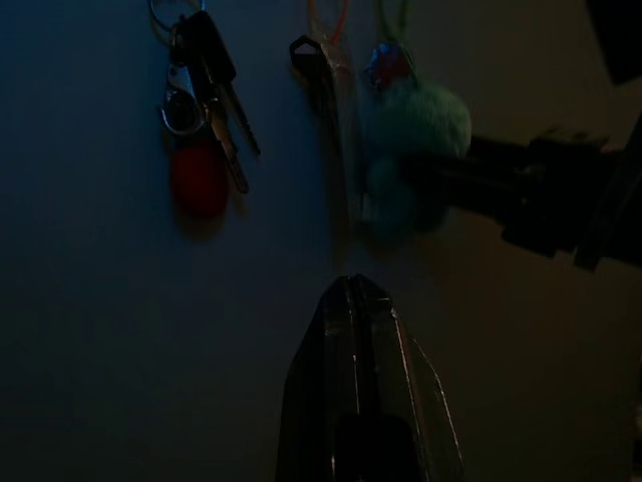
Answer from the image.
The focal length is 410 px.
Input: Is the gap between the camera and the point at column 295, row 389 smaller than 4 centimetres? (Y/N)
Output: N
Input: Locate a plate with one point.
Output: not in view
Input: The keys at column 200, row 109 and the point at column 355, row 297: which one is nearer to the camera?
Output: the point at column 355, row 297
